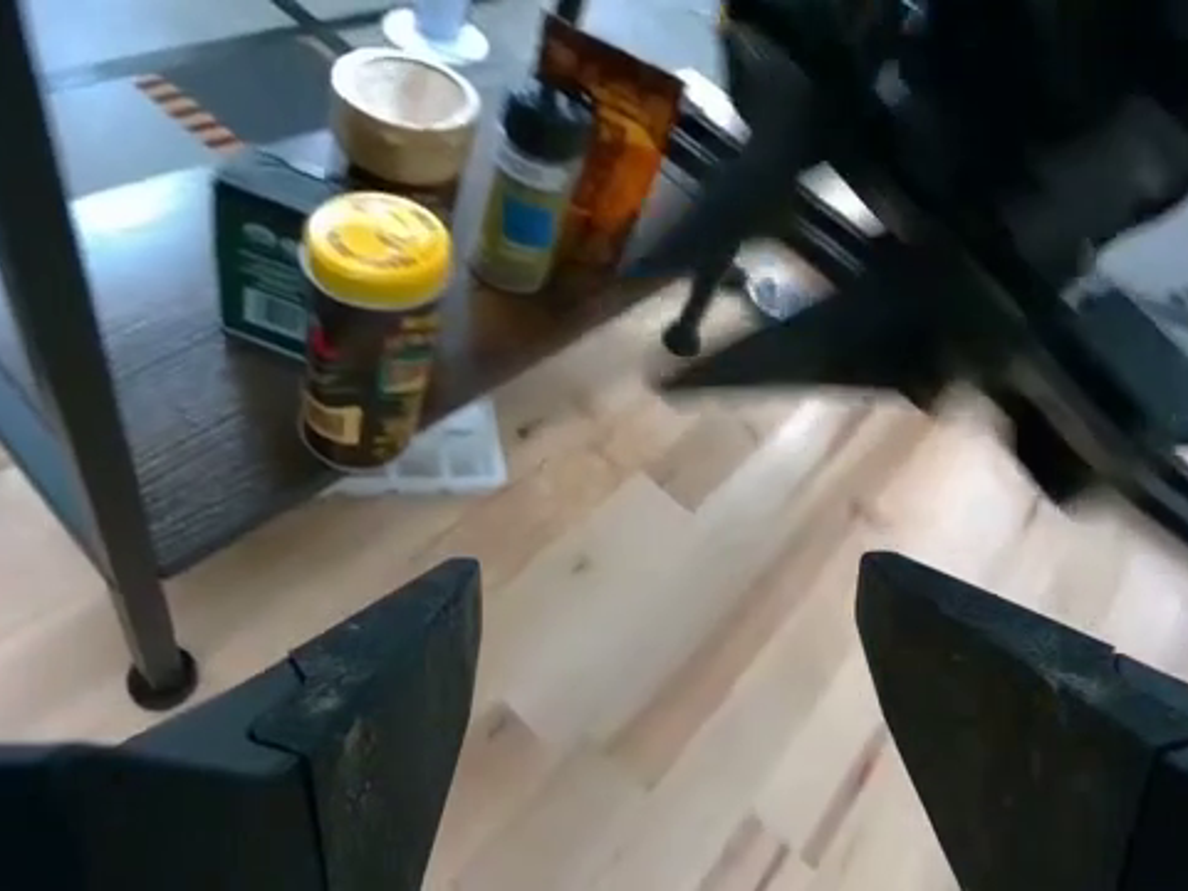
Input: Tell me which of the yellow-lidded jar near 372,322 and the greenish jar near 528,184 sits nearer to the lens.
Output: The yellow-lidded jar is closest.
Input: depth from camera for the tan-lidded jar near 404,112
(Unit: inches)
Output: I'd estimate 12.5 in.
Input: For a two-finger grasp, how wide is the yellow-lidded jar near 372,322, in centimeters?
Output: I'd estimate 4.6 cm.
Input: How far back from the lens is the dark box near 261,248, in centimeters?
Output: 32.8 cm from the camera.
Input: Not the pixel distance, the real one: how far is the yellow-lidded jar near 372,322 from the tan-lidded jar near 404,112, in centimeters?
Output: Somewhere around 9.9 cm.
